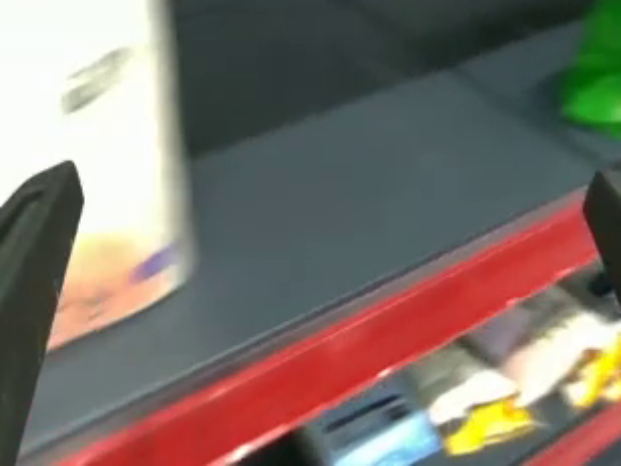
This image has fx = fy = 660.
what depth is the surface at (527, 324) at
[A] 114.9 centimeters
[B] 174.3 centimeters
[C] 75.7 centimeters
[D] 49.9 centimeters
C

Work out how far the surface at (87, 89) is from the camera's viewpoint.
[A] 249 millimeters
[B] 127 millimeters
A

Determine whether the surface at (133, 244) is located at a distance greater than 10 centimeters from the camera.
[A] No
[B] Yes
B

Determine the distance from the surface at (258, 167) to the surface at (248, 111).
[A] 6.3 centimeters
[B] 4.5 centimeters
A

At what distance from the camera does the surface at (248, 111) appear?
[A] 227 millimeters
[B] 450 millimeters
B

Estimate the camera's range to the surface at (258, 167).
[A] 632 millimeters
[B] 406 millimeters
B

